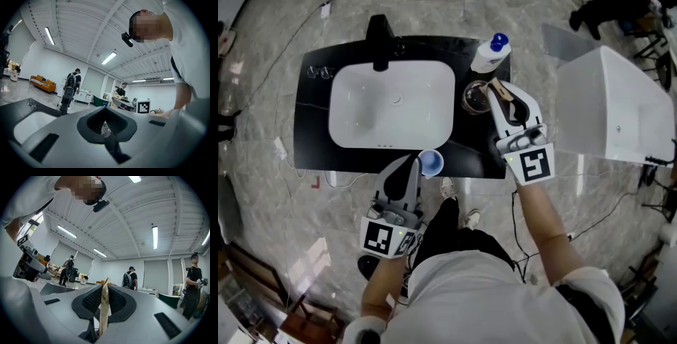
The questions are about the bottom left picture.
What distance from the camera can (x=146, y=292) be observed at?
1.65 metres

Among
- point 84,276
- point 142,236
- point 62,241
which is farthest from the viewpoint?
point 84,276

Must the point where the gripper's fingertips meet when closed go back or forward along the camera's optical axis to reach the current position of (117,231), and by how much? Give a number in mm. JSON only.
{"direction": "forward", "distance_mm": 1791}

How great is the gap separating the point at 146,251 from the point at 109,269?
312.7 cm

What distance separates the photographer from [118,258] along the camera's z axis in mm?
4030

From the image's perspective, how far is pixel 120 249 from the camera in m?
3.09

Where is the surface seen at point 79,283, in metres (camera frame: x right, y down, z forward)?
(-2.024, 1.817, 3.323)

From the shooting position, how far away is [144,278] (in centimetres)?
239.8

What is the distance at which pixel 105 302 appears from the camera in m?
0.08

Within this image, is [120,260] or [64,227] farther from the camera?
[120,260]

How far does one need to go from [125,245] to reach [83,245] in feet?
9.94

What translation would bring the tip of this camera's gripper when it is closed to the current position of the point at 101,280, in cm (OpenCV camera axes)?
(-38.3, 182.7, 432.2)

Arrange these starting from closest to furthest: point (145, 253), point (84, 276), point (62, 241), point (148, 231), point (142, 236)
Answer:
point (148, 231) < point (142, 236) < point (145, 253) < point (62, 241) < point (84, 276)

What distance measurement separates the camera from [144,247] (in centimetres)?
219.4

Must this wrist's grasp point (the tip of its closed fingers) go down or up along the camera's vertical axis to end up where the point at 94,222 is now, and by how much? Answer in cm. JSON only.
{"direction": "up", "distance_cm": 155.7}

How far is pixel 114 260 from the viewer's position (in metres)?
4.34

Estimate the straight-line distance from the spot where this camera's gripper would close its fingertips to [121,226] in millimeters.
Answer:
2107

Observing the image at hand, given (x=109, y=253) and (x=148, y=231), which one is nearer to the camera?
(x=148, y=231)

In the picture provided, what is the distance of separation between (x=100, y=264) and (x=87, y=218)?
13.834 feet

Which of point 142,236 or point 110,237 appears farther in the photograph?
point 110,237

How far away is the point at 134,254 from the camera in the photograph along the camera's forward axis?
3110mm

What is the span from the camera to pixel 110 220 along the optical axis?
150.1 cm

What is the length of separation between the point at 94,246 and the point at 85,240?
83.5 cm

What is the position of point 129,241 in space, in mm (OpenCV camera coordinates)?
(1172, -924, 2201)

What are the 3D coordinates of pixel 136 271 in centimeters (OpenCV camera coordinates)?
(202.3, 73.2, 286.8)

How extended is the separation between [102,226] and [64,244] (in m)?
3.44

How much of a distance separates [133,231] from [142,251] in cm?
159.5
